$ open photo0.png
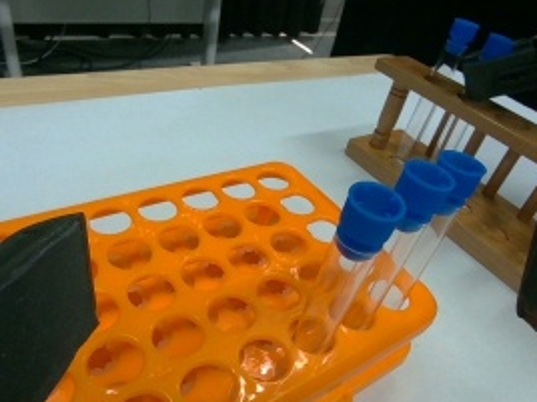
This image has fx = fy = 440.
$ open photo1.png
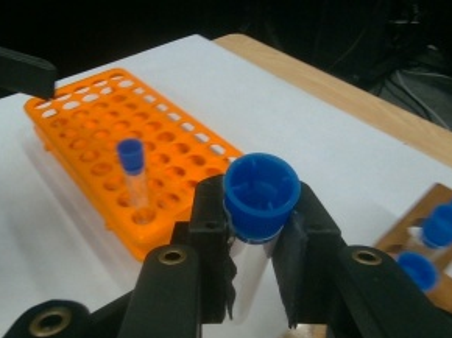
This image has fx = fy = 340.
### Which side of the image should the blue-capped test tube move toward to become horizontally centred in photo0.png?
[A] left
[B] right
A

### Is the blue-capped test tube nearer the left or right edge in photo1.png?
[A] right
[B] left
B

